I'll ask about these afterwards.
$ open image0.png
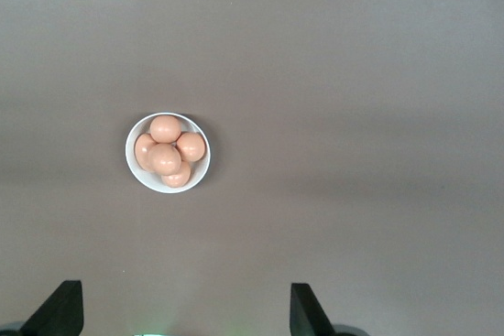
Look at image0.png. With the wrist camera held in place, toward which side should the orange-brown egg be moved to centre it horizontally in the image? right
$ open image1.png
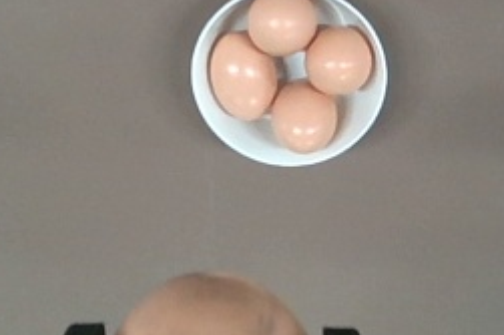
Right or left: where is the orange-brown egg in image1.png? right
